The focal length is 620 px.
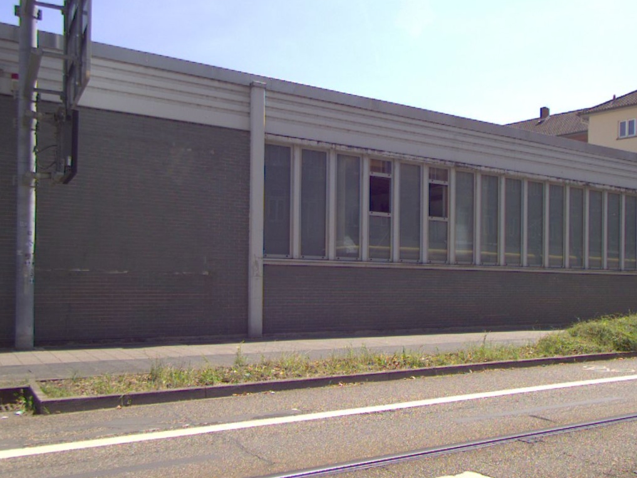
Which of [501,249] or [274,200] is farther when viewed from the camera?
[501,249]

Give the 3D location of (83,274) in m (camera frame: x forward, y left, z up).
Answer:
(12.33, 4.74, -0.69)

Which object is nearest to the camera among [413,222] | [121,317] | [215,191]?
[121,317]

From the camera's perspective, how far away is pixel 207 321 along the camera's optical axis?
13678mm

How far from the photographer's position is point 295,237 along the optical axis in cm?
1503

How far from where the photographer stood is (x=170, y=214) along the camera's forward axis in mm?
13337

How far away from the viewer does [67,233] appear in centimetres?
1219

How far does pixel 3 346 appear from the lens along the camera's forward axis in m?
11.3

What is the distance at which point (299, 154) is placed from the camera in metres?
15.2

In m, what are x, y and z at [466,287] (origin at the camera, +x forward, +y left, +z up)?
(18.04, -4.32, -1.35)

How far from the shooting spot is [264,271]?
14.5 meters

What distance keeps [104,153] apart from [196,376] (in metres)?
5.94

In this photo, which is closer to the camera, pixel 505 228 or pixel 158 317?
pixel 158 317

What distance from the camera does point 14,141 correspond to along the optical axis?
11322mm

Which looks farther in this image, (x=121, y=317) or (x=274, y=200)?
(x=274, y=200)

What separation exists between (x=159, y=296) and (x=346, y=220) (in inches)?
208

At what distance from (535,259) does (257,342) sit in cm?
1071

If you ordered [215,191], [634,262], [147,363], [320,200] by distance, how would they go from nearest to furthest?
[147,363] < [215,191] < [320,200] < [634,262]

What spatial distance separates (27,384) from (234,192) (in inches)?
283

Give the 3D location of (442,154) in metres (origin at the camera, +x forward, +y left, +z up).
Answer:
(17.69, -3.50, 2.29)

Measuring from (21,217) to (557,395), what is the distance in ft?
30.8

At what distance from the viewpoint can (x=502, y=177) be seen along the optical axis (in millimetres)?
19099

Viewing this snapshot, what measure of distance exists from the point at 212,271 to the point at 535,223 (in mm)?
11075
